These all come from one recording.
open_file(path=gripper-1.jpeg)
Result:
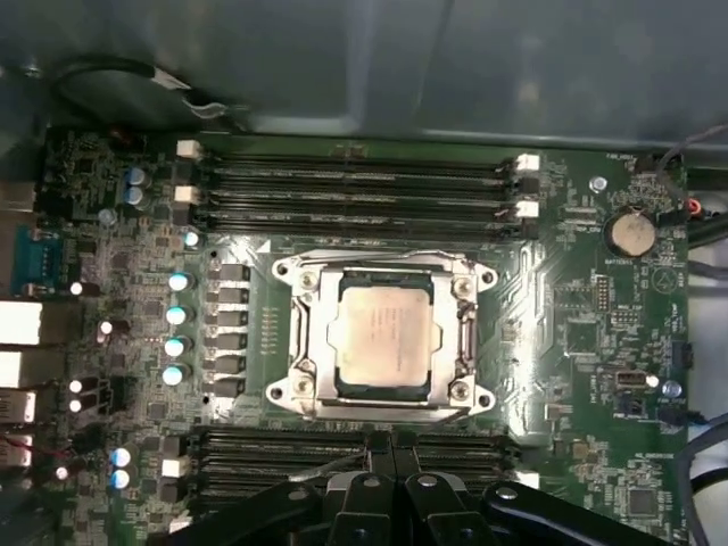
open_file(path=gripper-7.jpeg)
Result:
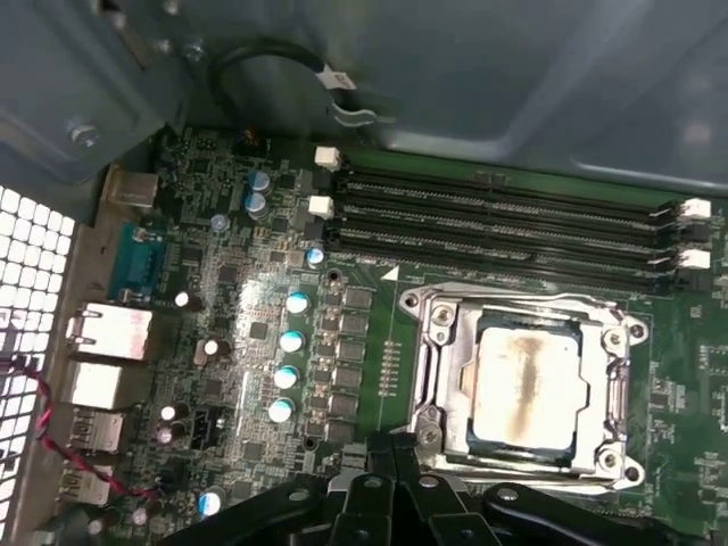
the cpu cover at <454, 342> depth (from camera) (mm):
176
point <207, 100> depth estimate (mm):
168
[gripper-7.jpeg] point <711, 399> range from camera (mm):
181
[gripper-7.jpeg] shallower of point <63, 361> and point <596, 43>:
point <596, 43>
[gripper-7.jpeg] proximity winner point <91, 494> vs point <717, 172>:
point <91, 494>
